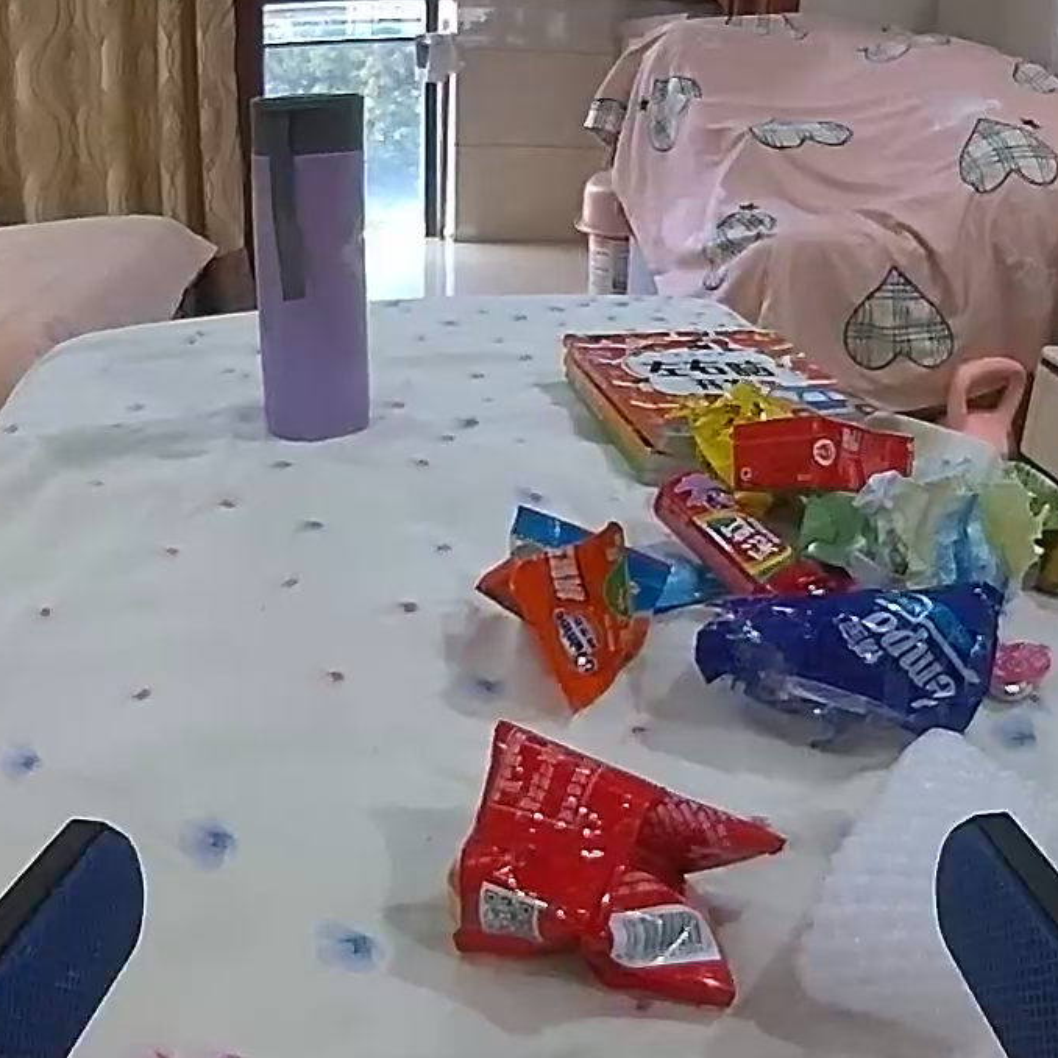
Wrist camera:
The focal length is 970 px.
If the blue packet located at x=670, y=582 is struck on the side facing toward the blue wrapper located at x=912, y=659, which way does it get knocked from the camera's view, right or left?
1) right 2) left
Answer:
2
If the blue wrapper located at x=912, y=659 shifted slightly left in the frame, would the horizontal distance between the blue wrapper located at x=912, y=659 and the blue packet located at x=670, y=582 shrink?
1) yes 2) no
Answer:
1
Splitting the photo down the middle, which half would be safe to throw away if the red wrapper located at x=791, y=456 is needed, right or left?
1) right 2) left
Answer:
2
